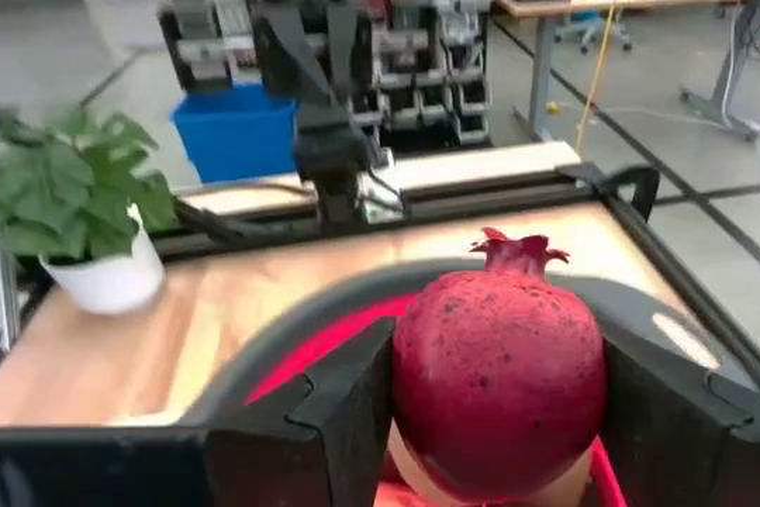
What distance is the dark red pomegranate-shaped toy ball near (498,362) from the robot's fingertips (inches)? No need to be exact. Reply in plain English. Around 1 in to the dark red pomegranate-shaped toy ball near (498,362).
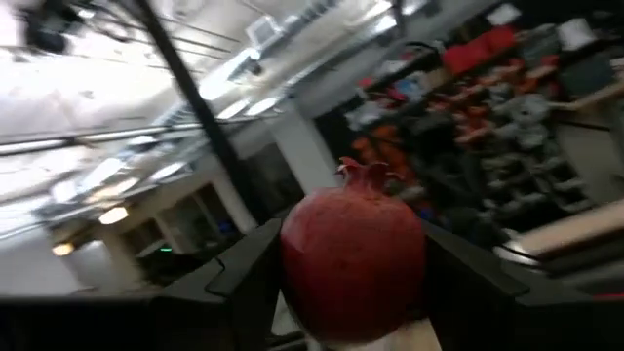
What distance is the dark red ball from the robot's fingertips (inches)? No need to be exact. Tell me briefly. Around 1 in to the dark red ball.
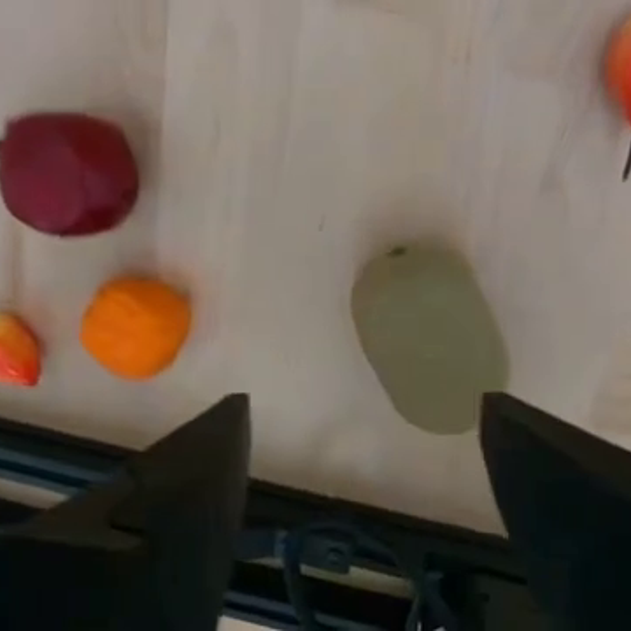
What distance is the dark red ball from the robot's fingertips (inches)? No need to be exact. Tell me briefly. Around 6 in to the dark red ball.
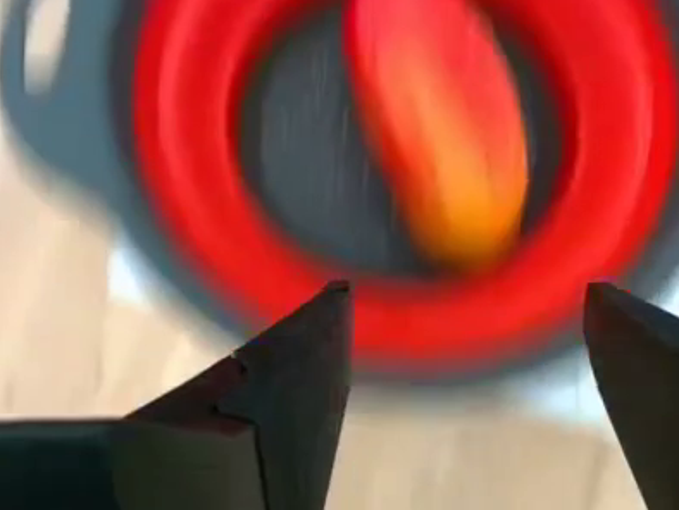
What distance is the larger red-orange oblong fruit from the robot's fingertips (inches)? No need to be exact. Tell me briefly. Around 4 in to the larger red-orange oblong fruit.
